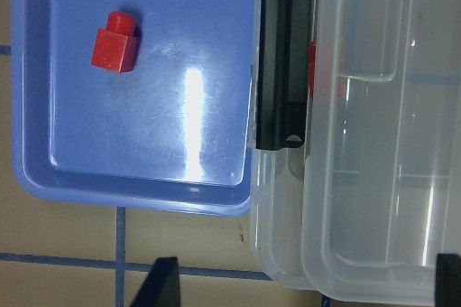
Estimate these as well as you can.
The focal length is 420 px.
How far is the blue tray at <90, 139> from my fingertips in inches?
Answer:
14.3 in.
